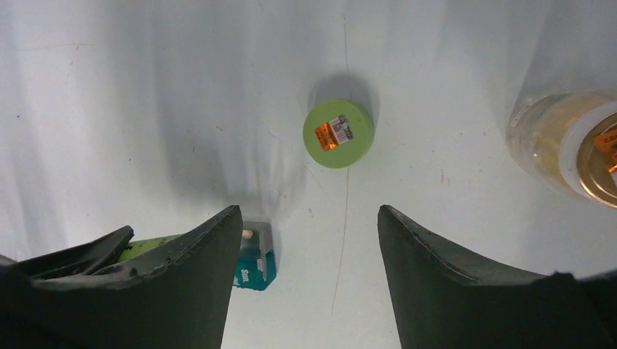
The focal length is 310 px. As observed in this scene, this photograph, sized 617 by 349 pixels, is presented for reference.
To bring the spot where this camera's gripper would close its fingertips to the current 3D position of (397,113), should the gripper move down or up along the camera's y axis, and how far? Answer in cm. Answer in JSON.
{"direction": "up", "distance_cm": 6.1}

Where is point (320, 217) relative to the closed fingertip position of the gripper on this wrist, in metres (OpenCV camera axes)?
(0.008, 0.018, 0.110)

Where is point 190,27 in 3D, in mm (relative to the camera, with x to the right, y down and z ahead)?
(-104, -128, 268)

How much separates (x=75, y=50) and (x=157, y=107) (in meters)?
0.123

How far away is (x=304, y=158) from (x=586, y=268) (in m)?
0.201

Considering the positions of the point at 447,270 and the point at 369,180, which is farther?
the point at 369,180

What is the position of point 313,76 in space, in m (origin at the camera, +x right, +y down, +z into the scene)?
(0.002, -0.075, 0.237)

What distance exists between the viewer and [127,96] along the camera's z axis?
312 millimetres

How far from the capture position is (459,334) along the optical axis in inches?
2.70

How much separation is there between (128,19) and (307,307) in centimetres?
31.5

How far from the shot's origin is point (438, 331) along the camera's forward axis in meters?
0.080

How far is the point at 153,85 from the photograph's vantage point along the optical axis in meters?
0.296

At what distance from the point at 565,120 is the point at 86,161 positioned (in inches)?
16.91

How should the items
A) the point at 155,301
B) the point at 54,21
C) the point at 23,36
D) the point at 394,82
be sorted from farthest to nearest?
the point at 23,36 → the point at 54,21 → the point at 394,82 → the point at 155,301

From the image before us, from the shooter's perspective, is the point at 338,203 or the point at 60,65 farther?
the point at 60,65

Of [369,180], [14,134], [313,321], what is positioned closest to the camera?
[369,180]

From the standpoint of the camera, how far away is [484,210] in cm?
21.1

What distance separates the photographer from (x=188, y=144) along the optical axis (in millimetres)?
296

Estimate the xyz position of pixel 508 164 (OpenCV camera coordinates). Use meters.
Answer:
(0.127, -0.007, 0.200)

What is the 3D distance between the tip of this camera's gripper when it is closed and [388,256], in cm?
4.2

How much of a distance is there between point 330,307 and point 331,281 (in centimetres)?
2.6

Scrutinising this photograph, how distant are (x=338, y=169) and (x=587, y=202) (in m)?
0.154

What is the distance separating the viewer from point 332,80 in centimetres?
23.2

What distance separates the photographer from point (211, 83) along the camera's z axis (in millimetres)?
272

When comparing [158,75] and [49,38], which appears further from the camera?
[49,38]

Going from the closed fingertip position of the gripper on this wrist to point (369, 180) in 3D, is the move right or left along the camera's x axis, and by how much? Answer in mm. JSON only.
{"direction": "right", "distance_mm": 45}

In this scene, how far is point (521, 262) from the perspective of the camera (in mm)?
209
